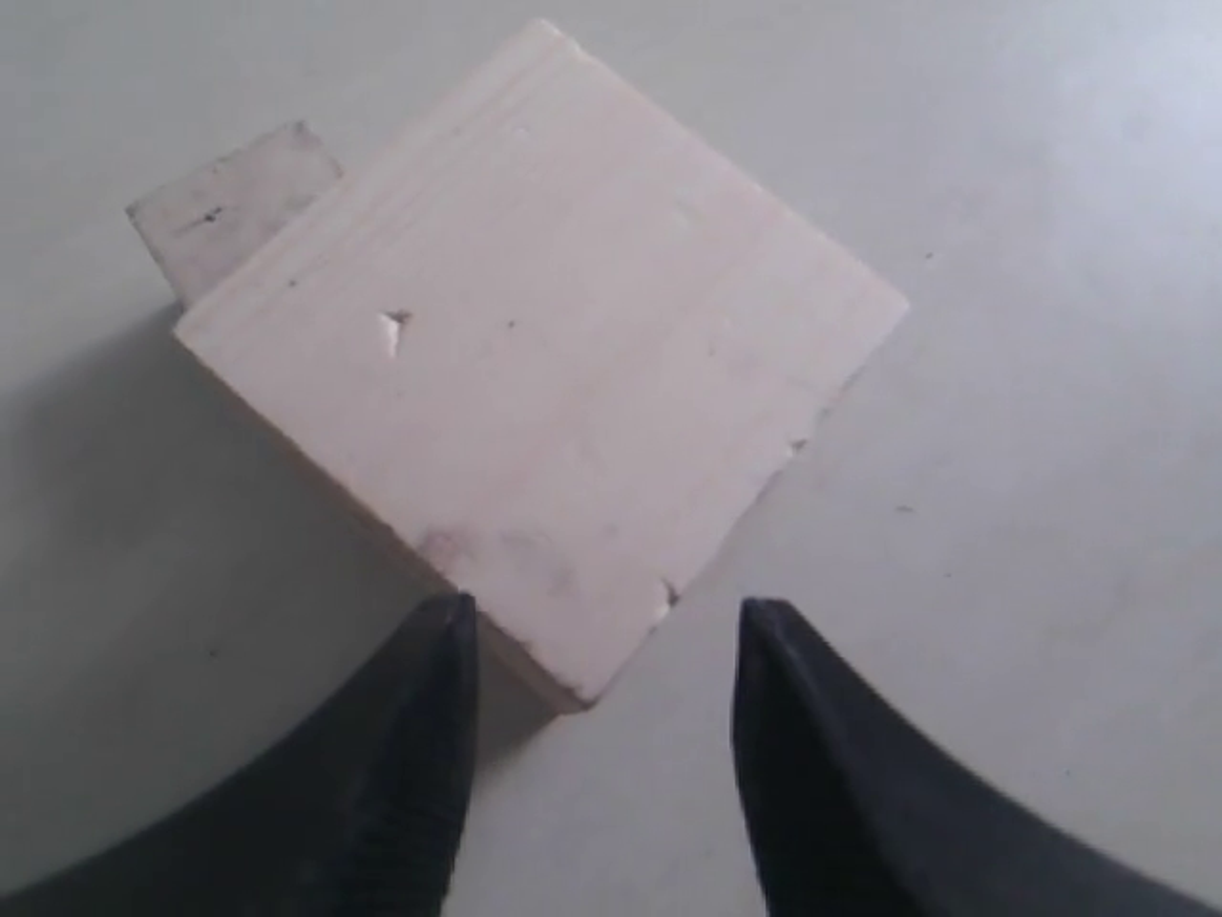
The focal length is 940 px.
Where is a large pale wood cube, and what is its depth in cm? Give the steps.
Location: (548, 335)
Opposite edges: (363, 169), (741, 513)
Apparent size = √((741 - 363)² + (513 - 169)²) = 511 px
Physical size ≈ 7.9 cm
Depth = focal length × physical size / apparent size = 940 × 7.9 / 511 = 14.5 cm
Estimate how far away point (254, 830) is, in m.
0.068
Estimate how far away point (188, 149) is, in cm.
23.0
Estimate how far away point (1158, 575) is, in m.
0.221
